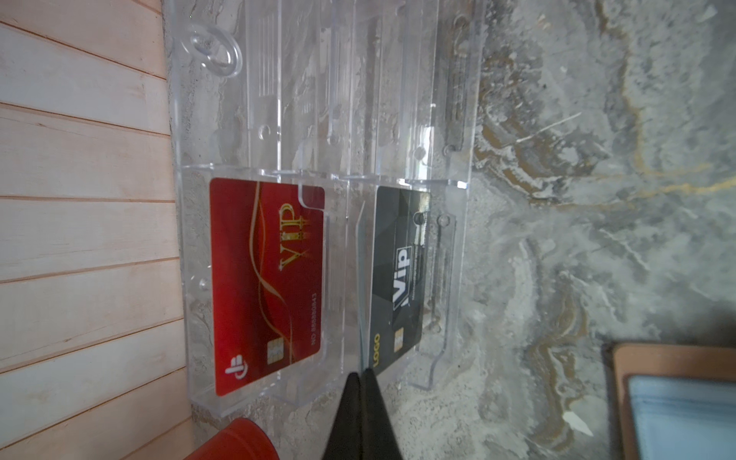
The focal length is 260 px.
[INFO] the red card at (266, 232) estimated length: 3.2 inches
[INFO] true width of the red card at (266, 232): 2.0 inches
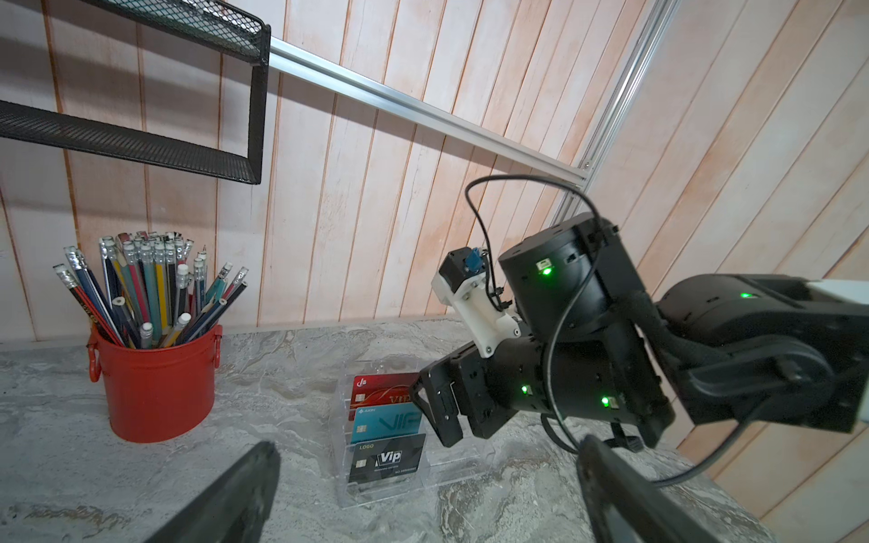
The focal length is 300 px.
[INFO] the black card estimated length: 3.2 inches
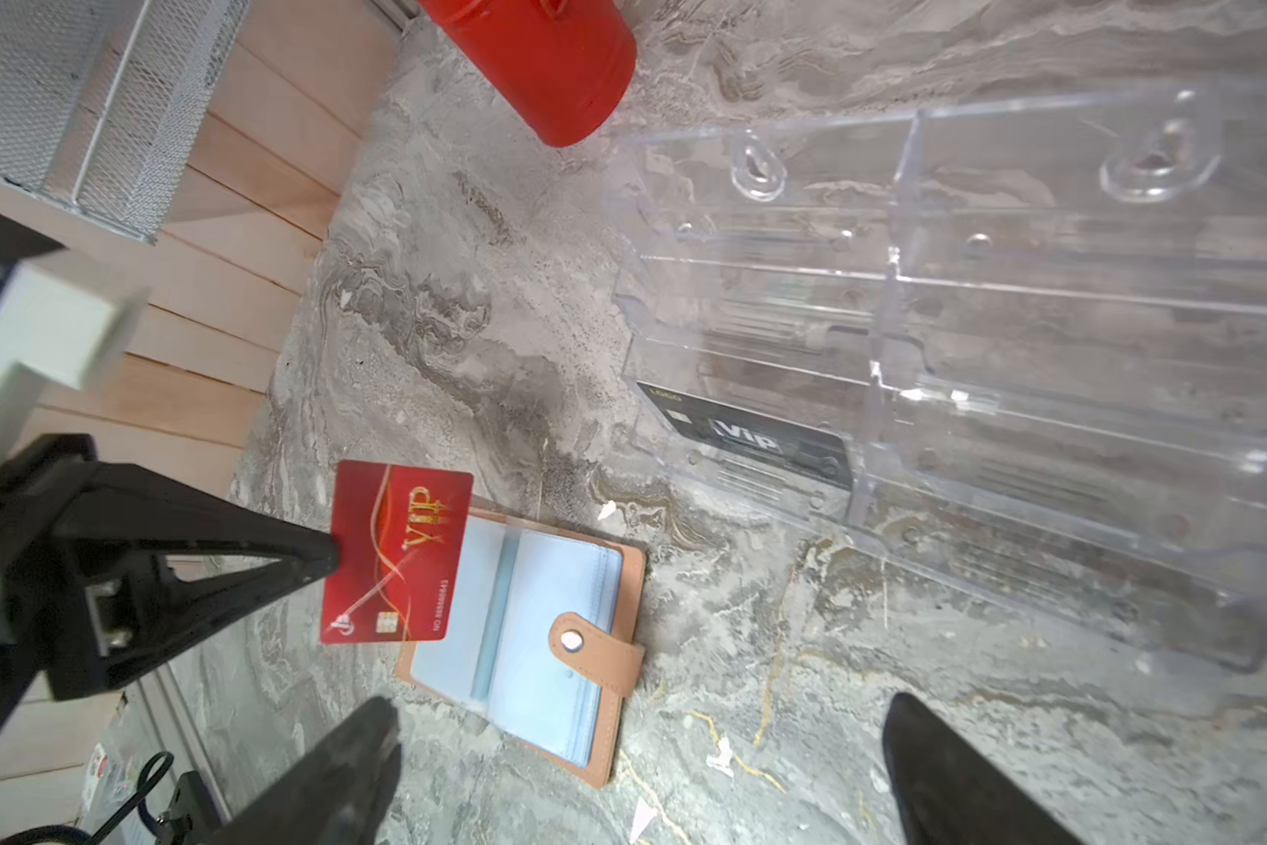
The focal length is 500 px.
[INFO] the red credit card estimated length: 2.8 inches
